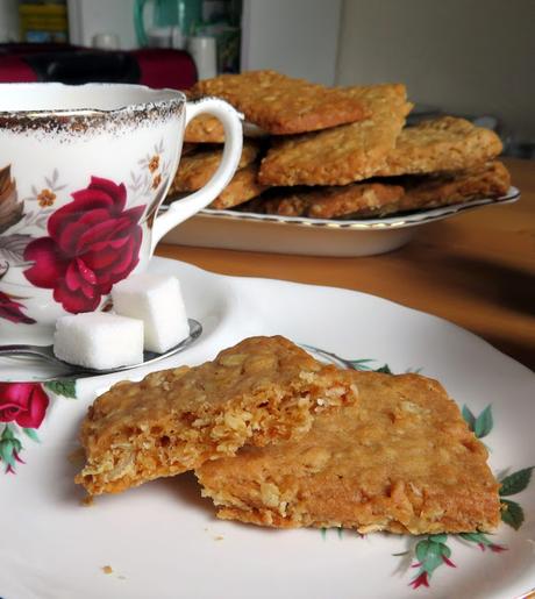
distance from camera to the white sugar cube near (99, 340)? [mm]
228 mm or so.

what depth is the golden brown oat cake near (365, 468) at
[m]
It's about 0.204 m away.

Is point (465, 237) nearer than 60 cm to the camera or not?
Yep.

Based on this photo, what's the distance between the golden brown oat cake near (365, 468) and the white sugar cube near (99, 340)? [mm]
I'd say 60 mm.

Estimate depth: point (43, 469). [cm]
Close to 20.8 cm.

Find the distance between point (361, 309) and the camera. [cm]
The camera is 25.1 cm from point (361, 309).

